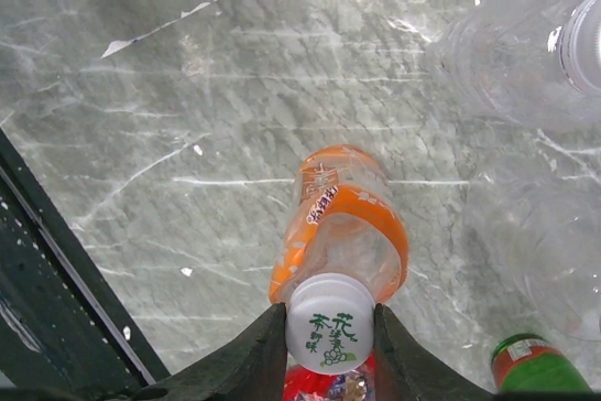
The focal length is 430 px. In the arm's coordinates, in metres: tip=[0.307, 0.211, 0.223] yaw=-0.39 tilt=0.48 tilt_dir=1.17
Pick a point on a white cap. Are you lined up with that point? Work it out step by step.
White cap: at (330, 307)
Where the gripper would land: (329, 315)
Gap right in the picture: about 0.001 m
Gap up in the picture: about 0.008 m
Picture right, in the arm's axes = (cos(yaw), sin(yaw)) = (cos(-0.39), sin(-0.39)) = (0.925, -0.380)
Picture up, in the arm's axes = (-sin(yaw), cos(yaw)) = (0.380, 0.925)
Move = gap right * picture right + gap up * picture up = 0.001 * (0.925, -0.380) + 0.008 * (0.380, 0.925) = (0.004, 0.007) m
New position = tip + move = (0.307, 0.211) + (0.004, 0.007) = (0.311, 0.218) m
Length of the move = sqrt(0.004^2 + 0.007^2) = 0.008 m
Lined up (within 0.02 m)? 0.008 < 0.02, so yes
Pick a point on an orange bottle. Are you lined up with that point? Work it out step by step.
Orange bottle: at (342, 259)
Where the gripper would land: (329, 315)
Gap right in the picture: about 0.005 m
Gap up in the picture: about 0.014 m
Picture right, in the arm's axes = (cos(yaw), sin(yaw)) = (cos(-0.39), sin(-0.39)) = (0.925, -0.380)
Picture up, in the arm's axes = (-sin(yaw), cos(yaw)) = (0.380, 0.925)
Move = gap right * picture right + gap up * picture up = 0.005 * (0.925, -0.380) + 0.014 * (0.380, 0.925) = (0.010, 0.011) m
New position = tip + move = (0.307, 0.211) + (0.010, 0.011) = (0.317, 0.222) m
Length of the move = sqrt(0.010^2 + 0.011^2) = 0.015 m
Lined up (within 0.02 m)? 0.015 < 0.02, so yes
